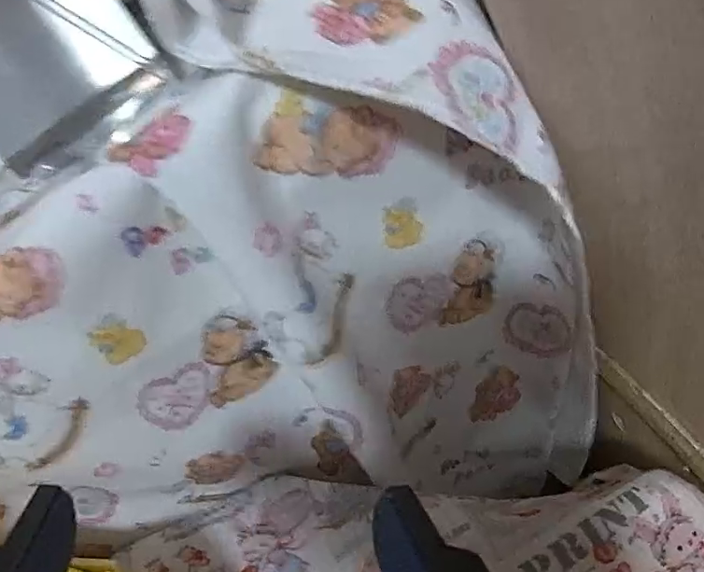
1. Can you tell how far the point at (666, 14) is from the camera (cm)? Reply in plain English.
Depth: 10.4 cm.
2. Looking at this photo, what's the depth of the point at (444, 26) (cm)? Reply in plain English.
It's roughly 15.9 cm from the lens.
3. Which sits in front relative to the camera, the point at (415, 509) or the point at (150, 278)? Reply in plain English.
Pretty sure it's the point at (415, 509).
